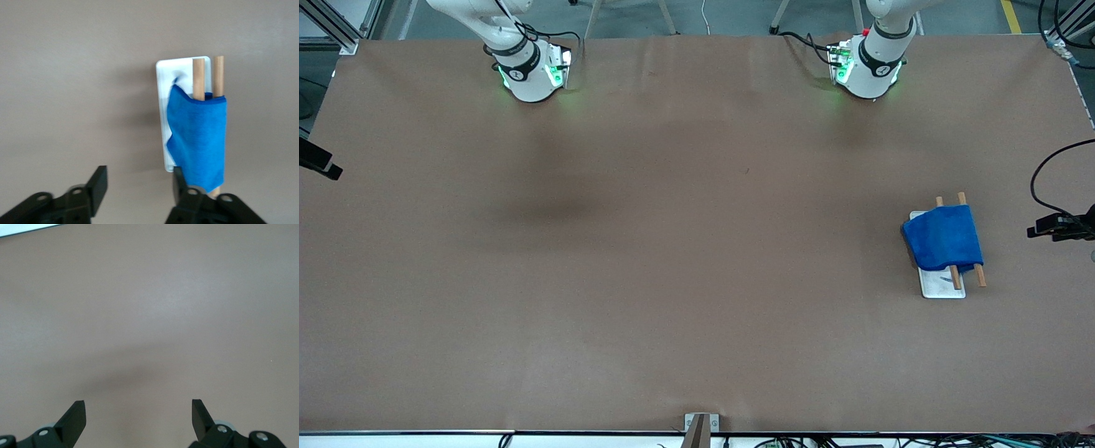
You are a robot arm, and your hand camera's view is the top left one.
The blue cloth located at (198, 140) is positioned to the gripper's right.
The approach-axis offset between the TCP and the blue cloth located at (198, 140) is 9.9 centimeters.
